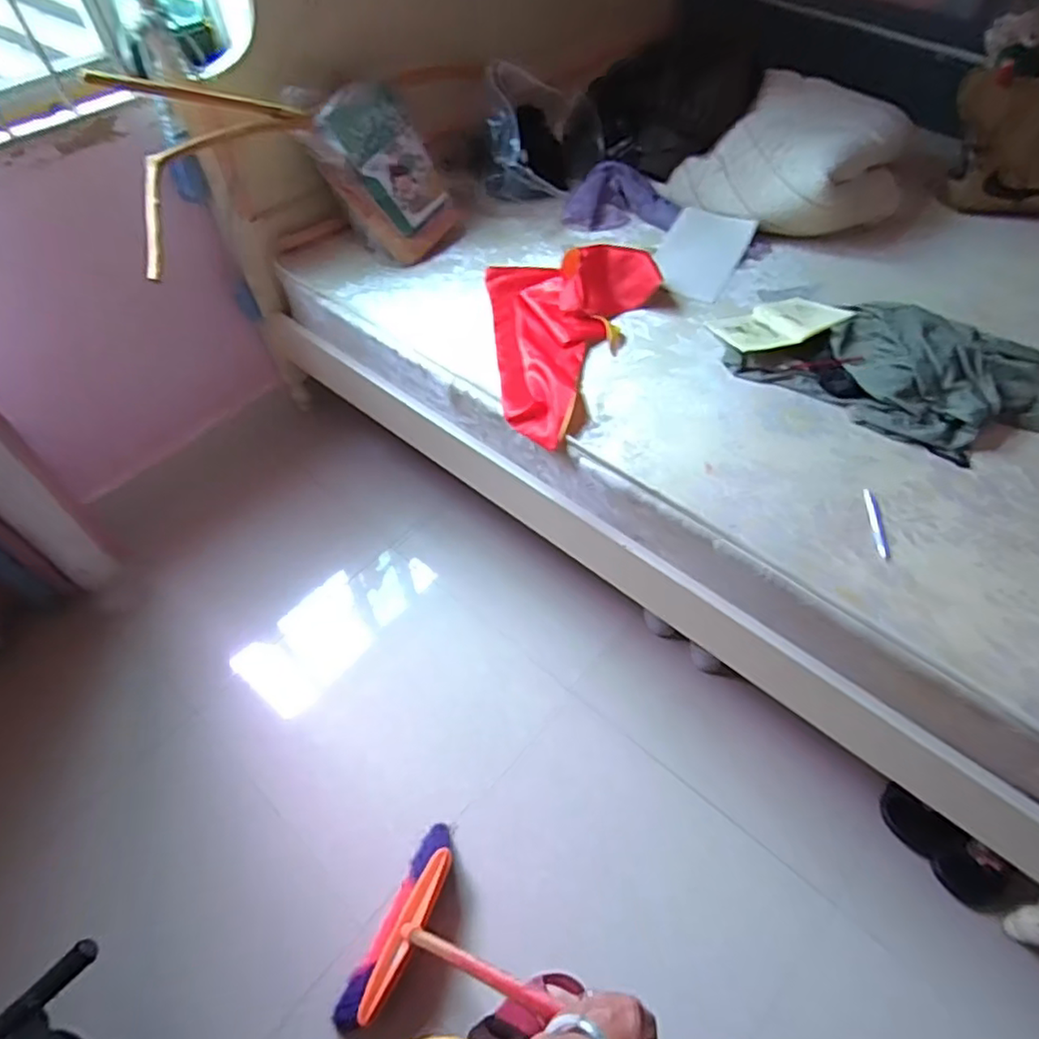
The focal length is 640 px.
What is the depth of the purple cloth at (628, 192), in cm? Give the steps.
Edges: (564, 208), (680, 208)
True size ~ 29.9 cm
Apparent size = 680 - 564 = 116 px
Distance from the camera = focal length * true size / apparent size = 640 * 29.9 / 116 = 165.0 cm
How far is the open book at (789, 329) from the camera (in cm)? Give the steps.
Edges: (720, 340), (850, 309)
True size ~ 28.4 cm
Apparent size = sqrt((850 - 720)**2 + (340 - 309)**2) = 134 px
Distance from the camera = focal length * true size / apparent size = 640 * 28.4 / 134 = 135.6 cm
